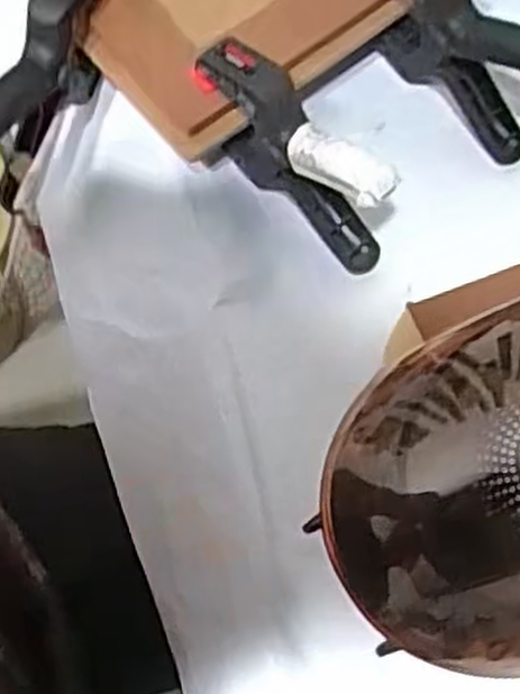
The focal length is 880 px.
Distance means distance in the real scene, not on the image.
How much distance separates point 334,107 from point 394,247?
0.083 metres

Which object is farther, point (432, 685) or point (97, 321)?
point (97, 321)

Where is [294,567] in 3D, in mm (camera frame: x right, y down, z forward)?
(15, 95, 370)

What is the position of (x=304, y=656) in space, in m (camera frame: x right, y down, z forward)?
(0.019, 0.132, 0.361)

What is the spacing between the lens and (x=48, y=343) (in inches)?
45.12

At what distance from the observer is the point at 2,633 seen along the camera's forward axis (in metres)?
0.409

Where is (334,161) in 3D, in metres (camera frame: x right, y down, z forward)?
(0.029, -0.073, 0.376)

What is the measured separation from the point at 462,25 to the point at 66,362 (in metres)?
0.809

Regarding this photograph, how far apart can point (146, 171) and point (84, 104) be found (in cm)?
4.5

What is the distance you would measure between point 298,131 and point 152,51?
0.091 m

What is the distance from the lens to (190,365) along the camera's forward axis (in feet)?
1.337

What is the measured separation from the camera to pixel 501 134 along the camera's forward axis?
1.467ft

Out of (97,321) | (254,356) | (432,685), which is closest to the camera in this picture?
(432,685)

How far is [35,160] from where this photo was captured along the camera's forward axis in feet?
1.401

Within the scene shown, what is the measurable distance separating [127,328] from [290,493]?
11.7 centimetres

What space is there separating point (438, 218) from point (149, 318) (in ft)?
0.477

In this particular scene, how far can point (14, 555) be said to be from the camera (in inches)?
16.86

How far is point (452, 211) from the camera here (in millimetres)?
441

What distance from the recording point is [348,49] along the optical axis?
1.448 feet

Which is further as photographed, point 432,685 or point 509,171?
point 509,171

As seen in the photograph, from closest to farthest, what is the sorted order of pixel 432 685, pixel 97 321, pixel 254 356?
pixel 432 685 → pixel 254 356 → pixel 97 321

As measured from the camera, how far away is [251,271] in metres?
0.413

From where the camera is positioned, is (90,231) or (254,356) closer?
(254,356)
